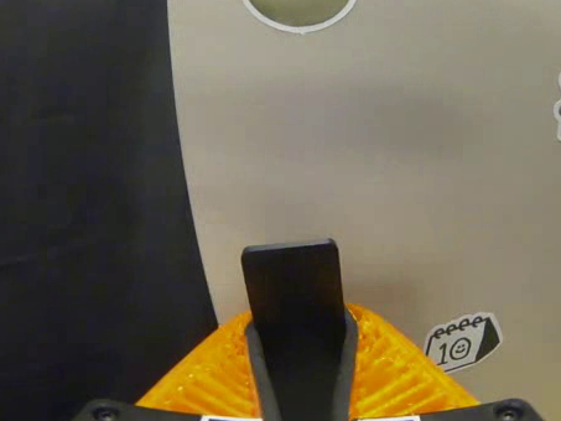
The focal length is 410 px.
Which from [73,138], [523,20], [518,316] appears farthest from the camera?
[73,138]

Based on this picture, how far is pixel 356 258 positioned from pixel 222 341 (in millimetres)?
57

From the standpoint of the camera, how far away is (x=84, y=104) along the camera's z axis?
604 millimetres

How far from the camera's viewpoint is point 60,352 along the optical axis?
578 millimetres

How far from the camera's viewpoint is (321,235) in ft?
0.458

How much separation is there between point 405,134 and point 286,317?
8.1 centimetres

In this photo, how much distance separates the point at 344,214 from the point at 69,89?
629 mm

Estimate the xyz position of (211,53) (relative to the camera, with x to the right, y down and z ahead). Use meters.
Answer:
(-0.025, -0.061, 0.128)

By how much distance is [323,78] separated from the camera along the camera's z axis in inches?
5.03

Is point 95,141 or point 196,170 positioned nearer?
point 196,170

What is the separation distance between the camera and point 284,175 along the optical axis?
0.135 m

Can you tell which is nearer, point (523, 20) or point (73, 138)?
point (523, 20)

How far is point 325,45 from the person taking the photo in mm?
125

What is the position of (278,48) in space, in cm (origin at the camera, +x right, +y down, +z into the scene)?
(-0.1, -6.3, 12.6)

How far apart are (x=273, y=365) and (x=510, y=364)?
115 millimetres

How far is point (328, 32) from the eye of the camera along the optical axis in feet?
0.406

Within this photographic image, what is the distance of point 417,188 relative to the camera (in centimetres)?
13.5

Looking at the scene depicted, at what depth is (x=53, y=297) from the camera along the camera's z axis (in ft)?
1.890

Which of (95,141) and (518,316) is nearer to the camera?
(518,316)

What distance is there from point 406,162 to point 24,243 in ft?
2.026

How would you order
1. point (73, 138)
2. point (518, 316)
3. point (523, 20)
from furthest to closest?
point (73, 138) → point (518, 316) → point (523, 20)

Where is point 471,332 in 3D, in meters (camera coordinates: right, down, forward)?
(0.079, 0.062, 0.149)

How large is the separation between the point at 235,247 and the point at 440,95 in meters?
0.095
